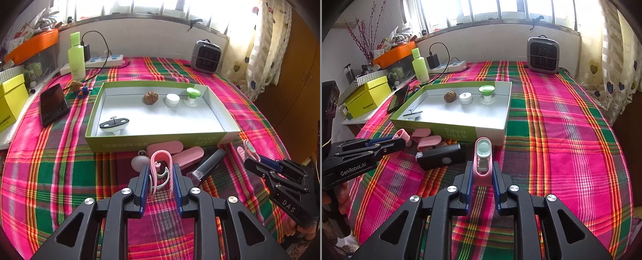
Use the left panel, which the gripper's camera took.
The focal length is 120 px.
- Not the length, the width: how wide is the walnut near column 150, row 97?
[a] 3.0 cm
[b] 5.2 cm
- a
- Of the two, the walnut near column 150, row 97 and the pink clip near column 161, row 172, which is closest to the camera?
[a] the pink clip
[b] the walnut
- a
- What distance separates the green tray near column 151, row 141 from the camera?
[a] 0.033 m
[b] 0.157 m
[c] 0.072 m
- b
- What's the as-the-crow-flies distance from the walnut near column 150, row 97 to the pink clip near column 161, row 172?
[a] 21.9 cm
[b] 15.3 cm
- b
